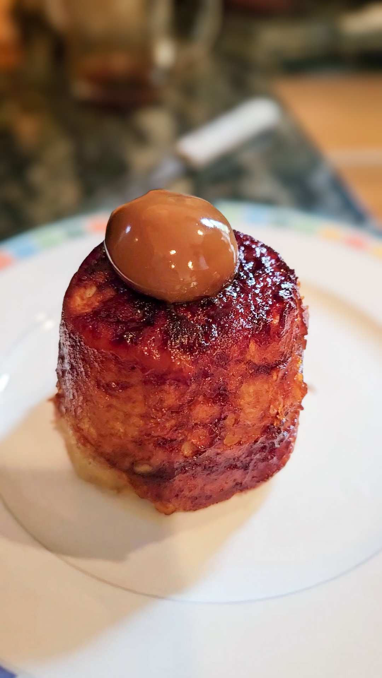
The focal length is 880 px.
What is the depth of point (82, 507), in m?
0.249
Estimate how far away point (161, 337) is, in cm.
22.5
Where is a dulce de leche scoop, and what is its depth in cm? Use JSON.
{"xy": [171, 247], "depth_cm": 22.6}
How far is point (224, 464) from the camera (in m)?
0.244
